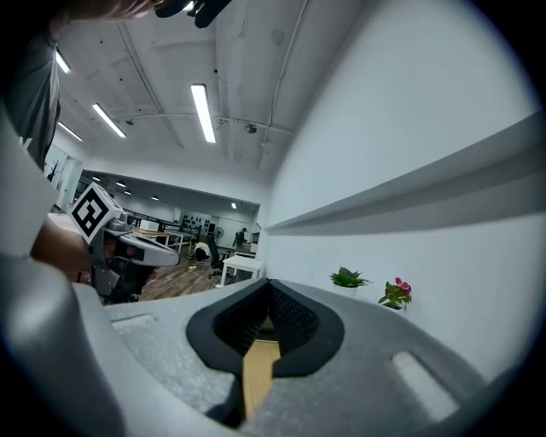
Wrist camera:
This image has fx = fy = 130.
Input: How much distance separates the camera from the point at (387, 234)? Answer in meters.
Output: 0.452
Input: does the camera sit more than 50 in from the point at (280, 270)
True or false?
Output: true
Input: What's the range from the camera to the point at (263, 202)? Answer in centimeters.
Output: 331.6
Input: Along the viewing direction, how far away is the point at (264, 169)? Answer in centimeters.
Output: 337.0
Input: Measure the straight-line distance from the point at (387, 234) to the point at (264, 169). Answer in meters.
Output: 3.302
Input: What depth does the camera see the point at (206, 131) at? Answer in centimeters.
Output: 188.0
